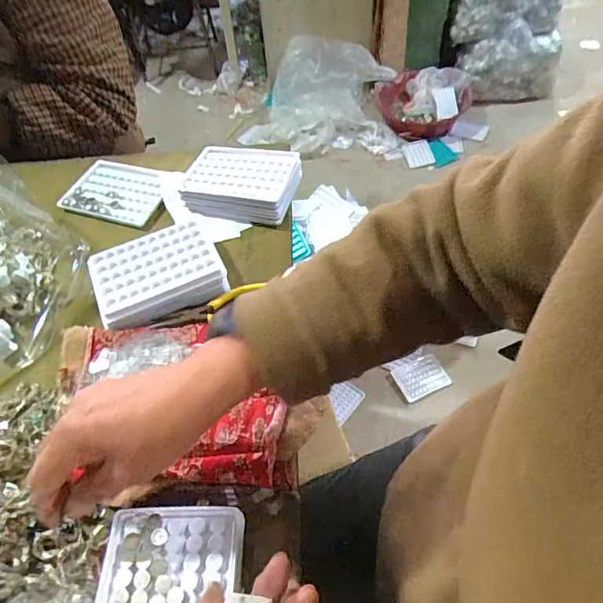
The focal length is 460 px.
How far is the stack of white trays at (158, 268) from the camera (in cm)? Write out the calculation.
Opposite edges: (95, 300), (219, 255)
Physical size ≈ 13.8 cm
Size in the image = √((219 - 95)² + (300 - 255)²) = 132 px
Depth = focal length · physical size / size in the image = 460 · 13.8 / 132 = 48.1 cm
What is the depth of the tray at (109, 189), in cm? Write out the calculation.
Opposite edges: (75, 181), (161, 203)
Physical size ≈ 11.4 cm
Size in the image = √((161 - 75)² + (203 - 181)²) = 89 px
Depth = focal length · physical size / size in the image = 460 · 11.4 / 89 = 58.9 cm
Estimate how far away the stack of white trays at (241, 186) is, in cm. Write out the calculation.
Opposite edges: (183, 177), (296, 189)
Physical size ≈ 14.0 cm
Size in the image = √((296 - 183)² + (189 - 177)²) = 114 px
Depth = focal length · physical size / size in the image = 460 · 14.0 / 114 = 56.5 cm
